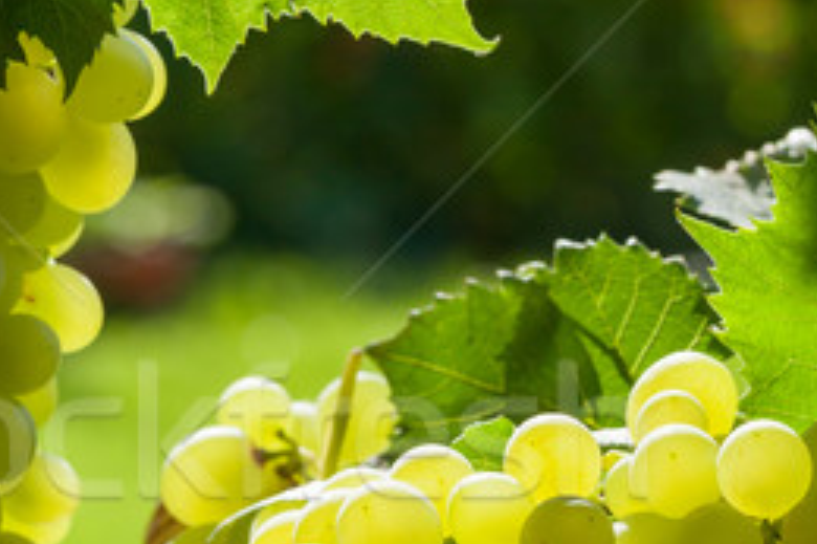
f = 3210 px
Find the depth of the grape stem located at <340, 416>. 30.1 in
